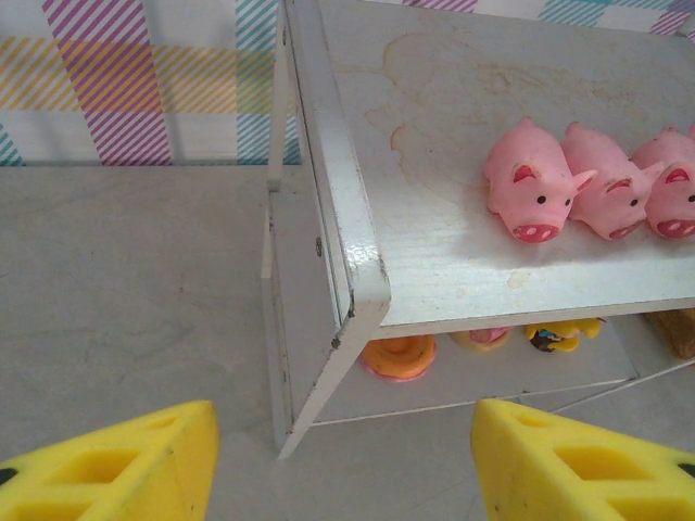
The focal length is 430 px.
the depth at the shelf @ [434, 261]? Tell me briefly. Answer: It's roughly 15.6cm from the lens.
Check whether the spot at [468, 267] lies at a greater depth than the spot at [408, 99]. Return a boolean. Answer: false
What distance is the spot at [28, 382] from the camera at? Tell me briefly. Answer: 40.6cm or so.
